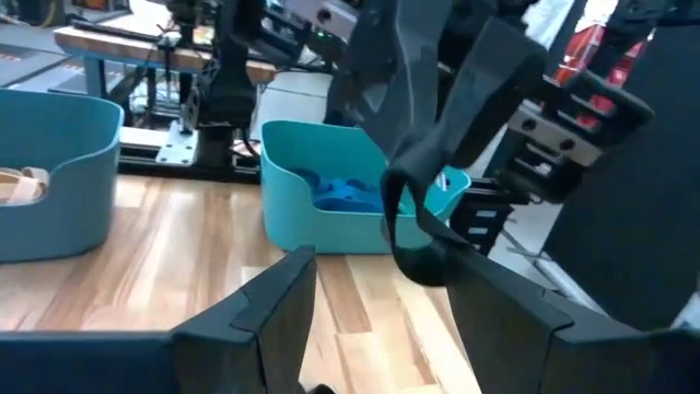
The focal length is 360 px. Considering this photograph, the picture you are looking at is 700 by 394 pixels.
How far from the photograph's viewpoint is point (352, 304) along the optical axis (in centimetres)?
39.7

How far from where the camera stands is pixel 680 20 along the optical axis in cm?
57.4

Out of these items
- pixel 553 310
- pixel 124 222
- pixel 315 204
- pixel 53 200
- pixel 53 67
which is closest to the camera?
pixel 553 310

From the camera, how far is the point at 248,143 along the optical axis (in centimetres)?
58.1

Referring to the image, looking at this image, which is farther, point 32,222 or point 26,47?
point 26,47

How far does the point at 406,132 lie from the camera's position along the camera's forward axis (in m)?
0.091

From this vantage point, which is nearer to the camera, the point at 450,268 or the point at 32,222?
the point at 450,268

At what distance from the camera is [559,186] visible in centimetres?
17.5

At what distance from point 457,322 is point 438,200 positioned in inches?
17.62

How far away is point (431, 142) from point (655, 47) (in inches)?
90.96

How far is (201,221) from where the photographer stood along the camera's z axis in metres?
0.468

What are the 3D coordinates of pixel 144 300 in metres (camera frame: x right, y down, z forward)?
(-0.200, 0.097, 0.339)

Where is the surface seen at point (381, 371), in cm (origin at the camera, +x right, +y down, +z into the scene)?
(2.7, 16.0, 32.9)

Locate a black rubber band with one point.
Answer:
(421,246)

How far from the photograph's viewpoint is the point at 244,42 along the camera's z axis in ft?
0.552

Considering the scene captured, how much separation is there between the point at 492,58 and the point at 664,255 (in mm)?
2104

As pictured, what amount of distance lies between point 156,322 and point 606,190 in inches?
89.18

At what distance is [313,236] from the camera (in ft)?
1.411
